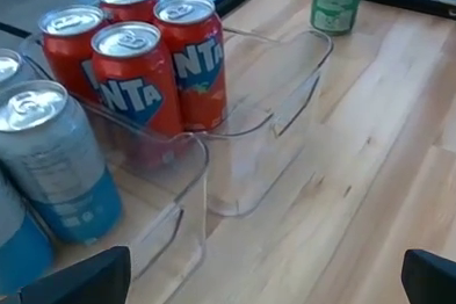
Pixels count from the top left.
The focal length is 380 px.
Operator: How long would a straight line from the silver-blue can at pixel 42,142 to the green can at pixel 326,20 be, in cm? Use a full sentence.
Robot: The direct distance between the silver-blue can at pixel 42,142 and the green can at pixel 326,20 works out to 45.3 centimeters.
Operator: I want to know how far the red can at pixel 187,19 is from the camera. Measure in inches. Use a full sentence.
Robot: The camera sees the red can at pixel 187,19 at a depth of 12.8 inches.
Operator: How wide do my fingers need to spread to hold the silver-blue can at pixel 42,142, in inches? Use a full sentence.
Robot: Width-wise, the silver-blue can at pixel 42,142 comes in at 2.5 inches.
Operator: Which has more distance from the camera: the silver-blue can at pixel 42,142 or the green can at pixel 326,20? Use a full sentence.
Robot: Between the silver-blue can at pixel 42,142 and the green can at pixel 326,20, the one that lies farther from the camera is the green can.
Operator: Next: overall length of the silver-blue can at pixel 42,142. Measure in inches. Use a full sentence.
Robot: The estimate for the length of the silver-blue can at pixel 42,142 is 5.2 inches.
